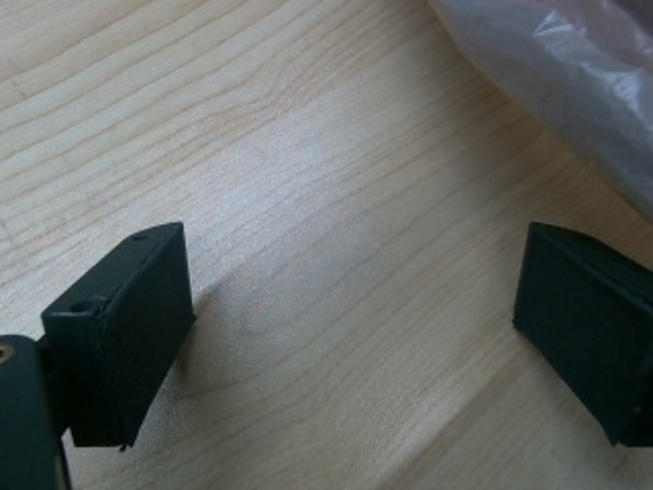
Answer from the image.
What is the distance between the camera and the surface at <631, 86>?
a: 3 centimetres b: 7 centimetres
b
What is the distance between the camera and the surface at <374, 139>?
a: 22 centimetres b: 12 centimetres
b
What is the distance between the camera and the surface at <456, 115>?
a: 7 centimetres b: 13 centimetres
b
